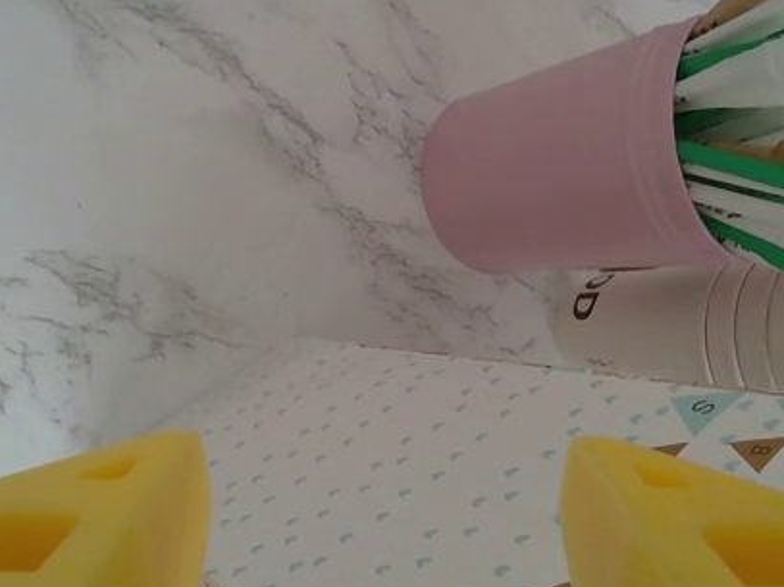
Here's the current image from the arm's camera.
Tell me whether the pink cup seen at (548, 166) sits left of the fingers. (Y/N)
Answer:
N
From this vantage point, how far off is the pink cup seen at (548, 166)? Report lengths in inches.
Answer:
13.4
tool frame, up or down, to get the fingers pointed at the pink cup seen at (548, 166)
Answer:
down
